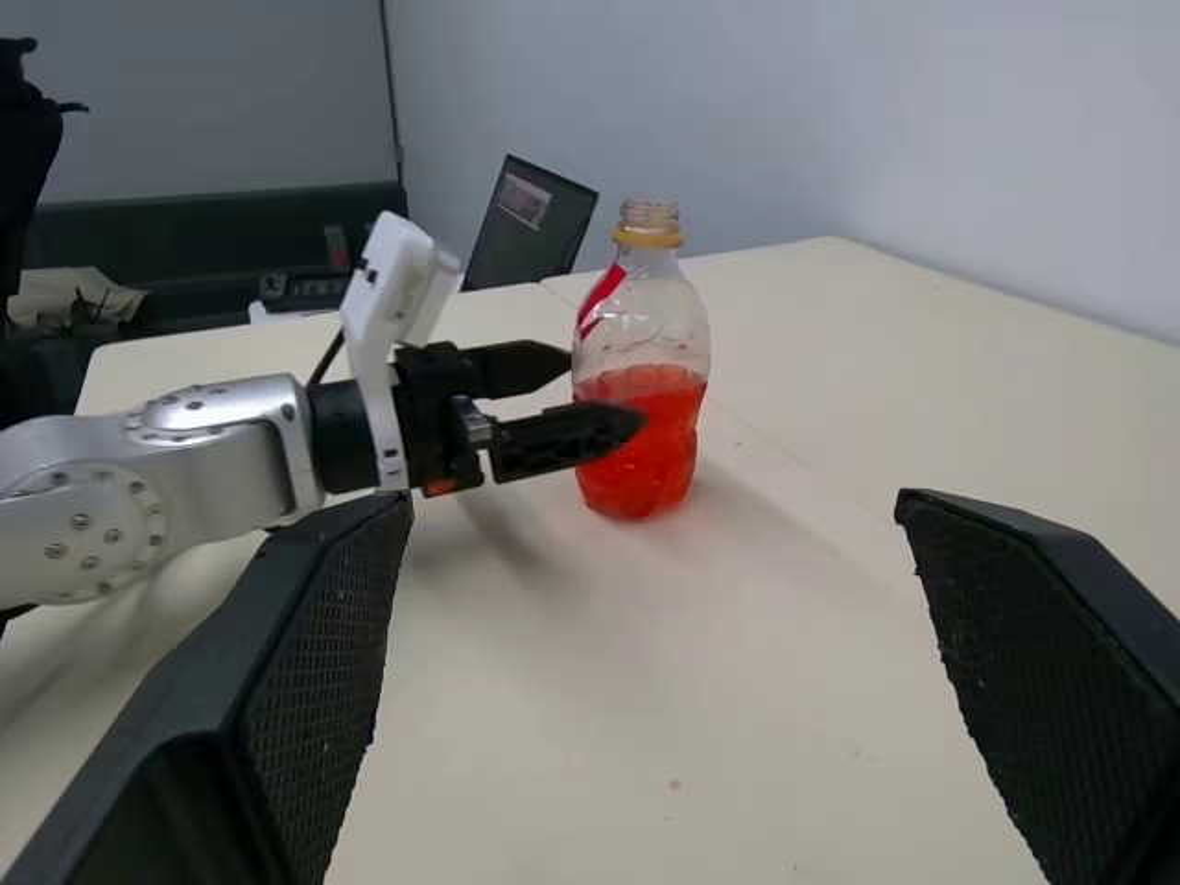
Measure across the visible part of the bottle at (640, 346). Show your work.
True span ~ 15.1 cm
Edge pixels: (640, 200), (640, 519)
Apparent span = 519 - 200 = 319 px
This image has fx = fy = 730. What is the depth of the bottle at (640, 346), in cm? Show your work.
Depth = focal length * true span / apparent span = 730 * 15.1 / 319 = 34.6 cm
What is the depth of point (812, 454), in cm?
43.1
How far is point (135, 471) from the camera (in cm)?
25.1
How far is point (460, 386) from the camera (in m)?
0.305
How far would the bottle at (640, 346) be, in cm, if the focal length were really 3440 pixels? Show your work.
Depth = focal length * true span / apparent span = 3440 * 15.1 / 319 = 162.8 cm
